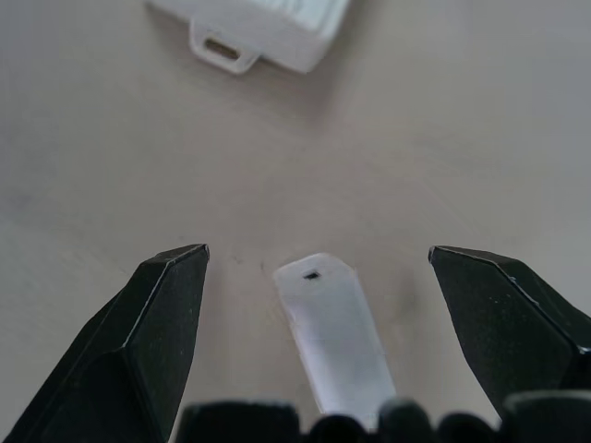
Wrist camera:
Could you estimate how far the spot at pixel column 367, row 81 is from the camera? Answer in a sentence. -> Along the camera's viewing axis, the spot at pixel column 367, row 81 is 13.6 centimetres out.
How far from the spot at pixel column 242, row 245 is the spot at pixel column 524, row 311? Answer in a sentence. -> A straight line from the spot at pixel column 524, row 311 to the spot at pixel column 242, row 245 would be 8.5 centimetres long.
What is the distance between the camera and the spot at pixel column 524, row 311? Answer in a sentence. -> The z-distance from the camera to the spot at pixel column 524, row 311 is 6.6 centimetres.
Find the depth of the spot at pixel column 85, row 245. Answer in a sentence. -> Relative to the camera, the spot at pixel column 85, row 245 sits at a depth of 11.4 centimetres.
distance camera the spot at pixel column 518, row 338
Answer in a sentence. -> From the lens, the spot at pixel column 518, row 338 is about 6.7 centimetres away.
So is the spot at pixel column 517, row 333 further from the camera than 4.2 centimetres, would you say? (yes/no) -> Yes.
